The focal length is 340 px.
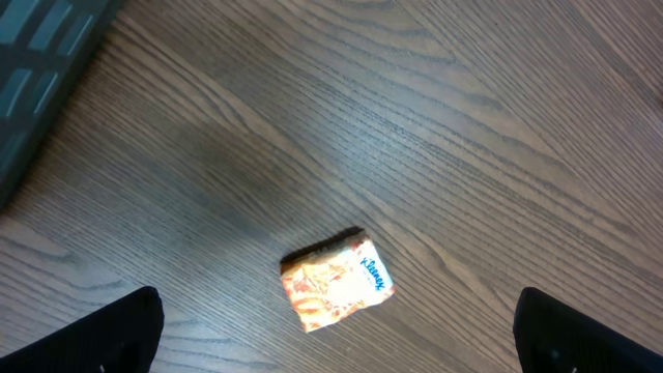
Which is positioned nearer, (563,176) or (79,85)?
(79,85)

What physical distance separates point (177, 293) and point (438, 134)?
0.781 ft

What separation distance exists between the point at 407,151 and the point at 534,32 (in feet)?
0.445

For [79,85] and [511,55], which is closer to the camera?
[79,85]

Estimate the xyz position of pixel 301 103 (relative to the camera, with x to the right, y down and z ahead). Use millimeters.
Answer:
(-23, -61, 244)

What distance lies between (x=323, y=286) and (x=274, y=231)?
0.056 meters

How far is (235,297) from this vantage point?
0.872 ft

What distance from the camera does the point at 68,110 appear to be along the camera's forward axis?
8.74 inches

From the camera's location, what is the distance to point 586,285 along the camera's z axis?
0.318 m

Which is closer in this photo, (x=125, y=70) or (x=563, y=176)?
(x=125, y=70)

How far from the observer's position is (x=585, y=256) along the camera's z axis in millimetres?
310

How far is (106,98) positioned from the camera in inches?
8.82

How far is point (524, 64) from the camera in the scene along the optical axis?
0.867 ft

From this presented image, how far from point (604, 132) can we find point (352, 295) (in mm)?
257

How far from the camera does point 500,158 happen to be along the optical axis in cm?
27.7

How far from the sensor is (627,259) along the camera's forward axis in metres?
0.319

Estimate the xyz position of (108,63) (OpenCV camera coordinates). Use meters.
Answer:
(-0.149, -0.081, 0.220)

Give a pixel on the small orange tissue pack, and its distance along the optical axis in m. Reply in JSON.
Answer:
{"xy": [337, 284], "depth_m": 0.247}
